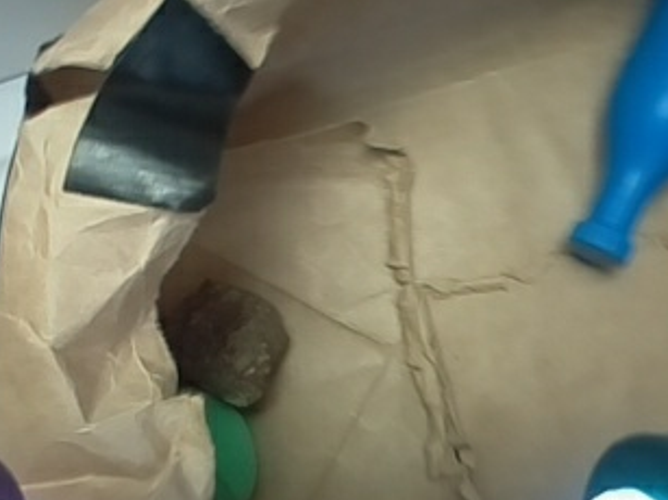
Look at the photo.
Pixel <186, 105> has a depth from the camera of 12.3 cm.
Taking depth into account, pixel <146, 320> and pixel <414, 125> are 12.3 cm apart.
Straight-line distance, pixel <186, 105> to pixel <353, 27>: 10.7 cm.
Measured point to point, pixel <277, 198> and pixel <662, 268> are 11.6 cm apart.
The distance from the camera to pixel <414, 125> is 22.1 cm.
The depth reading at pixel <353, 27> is 21.6 cm.
